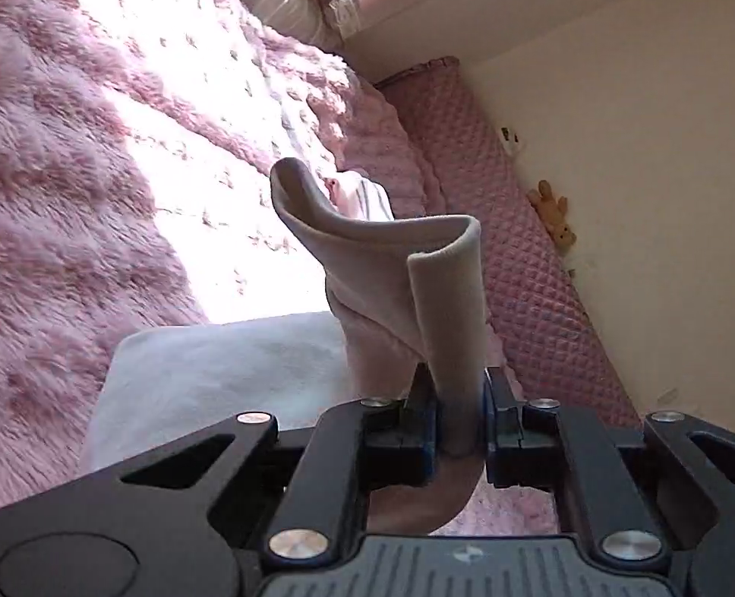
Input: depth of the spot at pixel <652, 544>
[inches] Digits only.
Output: 2.3
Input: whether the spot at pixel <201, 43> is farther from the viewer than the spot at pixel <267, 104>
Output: no
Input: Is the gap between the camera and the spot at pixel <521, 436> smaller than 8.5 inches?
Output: yes
